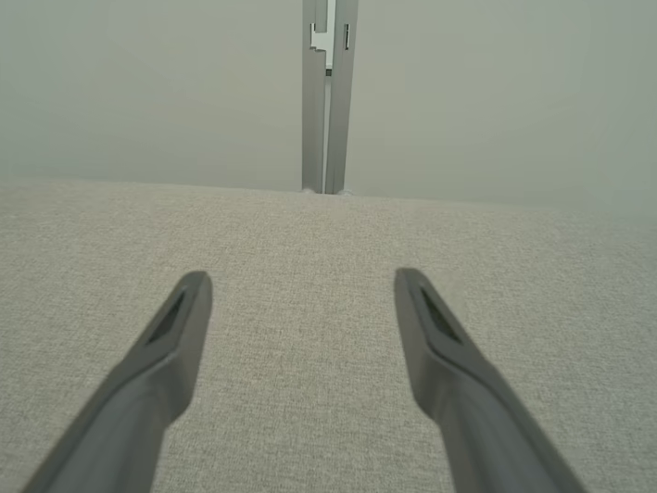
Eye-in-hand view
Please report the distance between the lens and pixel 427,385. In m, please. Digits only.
0.087
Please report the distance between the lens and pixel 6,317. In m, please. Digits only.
0.281
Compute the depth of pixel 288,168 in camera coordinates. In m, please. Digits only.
0.784
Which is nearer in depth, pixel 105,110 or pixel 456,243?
pixel 456,243
